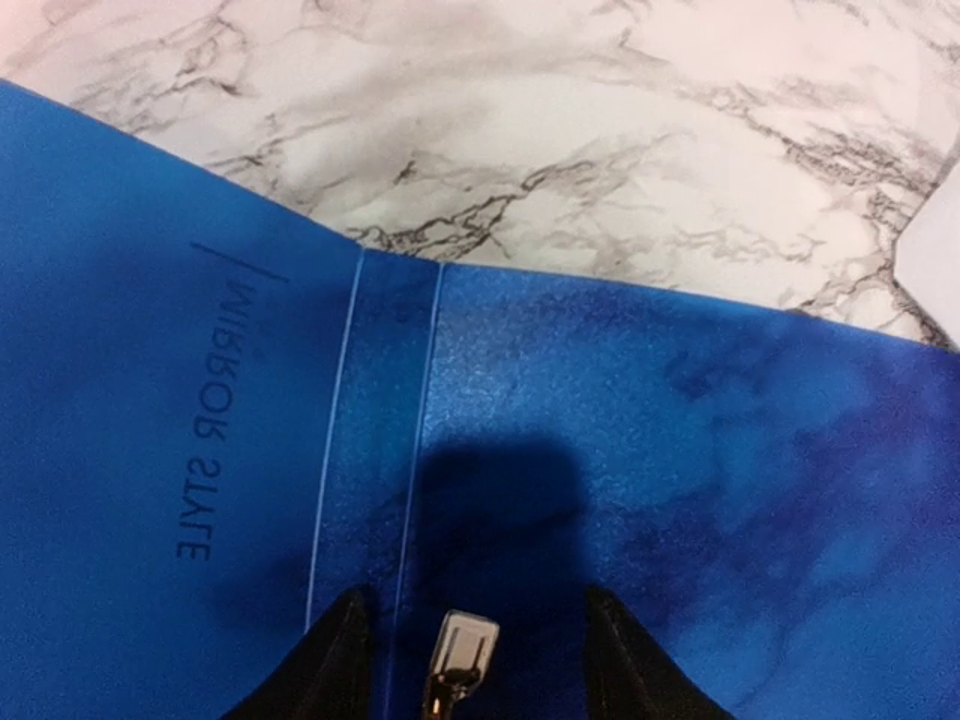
Is the gripper located left or right of the glossy deep-blue plastic folder in the camera view? Return JSON.
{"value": "right"}
Which vertical direction, in this photo, should the gripper move to put distance between itself and the glossy deep-blue plastic folder? Return JSON.
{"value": "down"}
To reach the glossy deep-blue plastic folder in this image, which way should the metal clip go vertically? Return JSON.
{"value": "up"}
